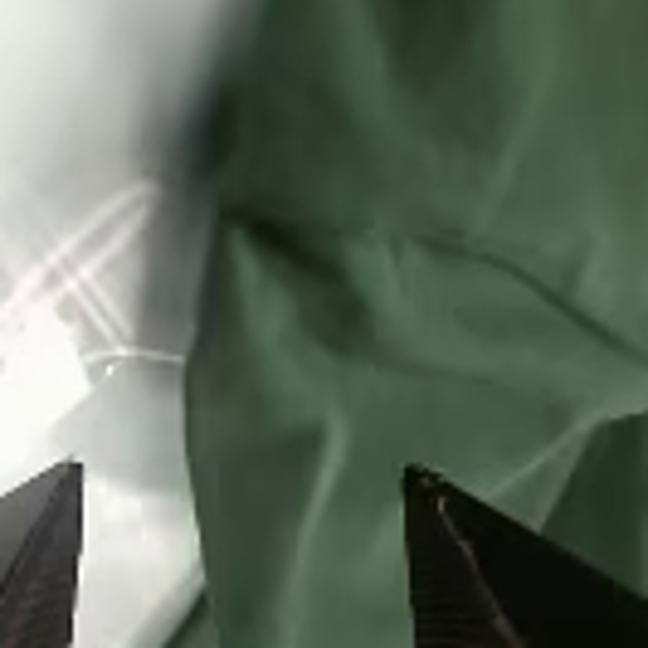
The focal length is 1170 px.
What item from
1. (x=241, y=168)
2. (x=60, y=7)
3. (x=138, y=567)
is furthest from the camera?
(x=138, y=567)

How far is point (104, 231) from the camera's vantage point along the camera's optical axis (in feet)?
0.55

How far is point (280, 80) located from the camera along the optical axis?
16.9 cm

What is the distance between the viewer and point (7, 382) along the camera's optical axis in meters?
0.18

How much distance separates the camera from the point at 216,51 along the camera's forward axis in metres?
0.16

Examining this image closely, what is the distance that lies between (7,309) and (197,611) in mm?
114

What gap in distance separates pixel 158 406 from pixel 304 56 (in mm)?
68

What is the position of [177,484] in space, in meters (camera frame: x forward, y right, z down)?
(0.221, -0.028, 0.031)

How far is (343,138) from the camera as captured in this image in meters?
0.18

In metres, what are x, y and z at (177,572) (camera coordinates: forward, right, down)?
(0.243, -0.030, 0.052)

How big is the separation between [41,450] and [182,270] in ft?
0.13

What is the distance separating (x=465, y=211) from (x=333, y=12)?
0.193ft

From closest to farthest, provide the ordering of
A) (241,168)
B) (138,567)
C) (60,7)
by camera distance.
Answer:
(60,7) < (241,168) < (138,567)

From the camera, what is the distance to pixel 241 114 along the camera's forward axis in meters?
0.17

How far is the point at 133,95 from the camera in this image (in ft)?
0.51

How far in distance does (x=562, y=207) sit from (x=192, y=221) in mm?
87

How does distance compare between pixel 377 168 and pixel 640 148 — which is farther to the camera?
pixel 640 148

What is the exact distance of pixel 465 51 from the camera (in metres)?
0.19

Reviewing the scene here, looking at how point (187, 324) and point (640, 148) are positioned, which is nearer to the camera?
point (187, 324)

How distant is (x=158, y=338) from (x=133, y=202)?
1.17 inches

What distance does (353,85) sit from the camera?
17.8 centimetres

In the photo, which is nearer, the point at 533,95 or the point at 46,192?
the point at 46,192

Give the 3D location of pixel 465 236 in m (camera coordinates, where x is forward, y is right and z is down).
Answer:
(0.219, 0.026, -0.016)
